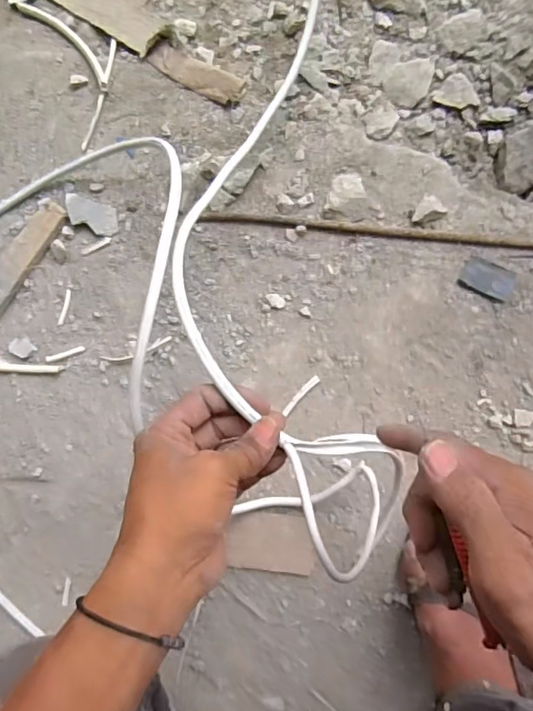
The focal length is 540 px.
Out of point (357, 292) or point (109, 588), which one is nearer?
point (109, 588)

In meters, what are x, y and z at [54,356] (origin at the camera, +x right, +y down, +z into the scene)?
(-0.227, 0.000, 0.571)

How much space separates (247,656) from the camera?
54.0cm

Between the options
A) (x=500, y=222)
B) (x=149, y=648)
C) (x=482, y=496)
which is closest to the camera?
(x=482, y=496)

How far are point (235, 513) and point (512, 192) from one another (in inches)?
17.28

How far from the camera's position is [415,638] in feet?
1.758

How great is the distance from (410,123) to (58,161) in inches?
14.83

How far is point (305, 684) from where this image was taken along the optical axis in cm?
55.0

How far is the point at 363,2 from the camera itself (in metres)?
0.561

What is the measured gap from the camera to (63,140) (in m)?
0.570

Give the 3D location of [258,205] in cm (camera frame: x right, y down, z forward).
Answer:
(-0.9, -15.6, 55.7)

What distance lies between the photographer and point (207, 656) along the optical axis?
1.794ft

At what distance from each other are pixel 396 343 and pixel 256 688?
371mm

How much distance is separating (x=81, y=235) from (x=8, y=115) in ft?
0.524

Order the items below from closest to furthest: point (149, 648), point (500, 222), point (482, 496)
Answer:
point (482, 496)
point (149, 648)
point (500, 222)

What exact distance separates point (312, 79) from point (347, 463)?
0.397 metres

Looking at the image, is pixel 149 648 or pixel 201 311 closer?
pixel 149 648

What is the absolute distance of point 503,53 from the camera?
56.7 centimetres

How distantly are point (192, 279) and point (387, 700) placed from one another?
458mm

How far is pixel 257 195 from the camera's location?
1.822 ft

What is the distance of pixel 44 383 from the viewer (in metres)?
0.571

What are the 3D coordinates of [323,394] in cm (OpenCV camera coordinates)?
(5.8, 3.9, 55.6)

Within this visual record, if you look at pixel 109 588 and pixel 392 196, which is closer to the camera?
pixel 109 588
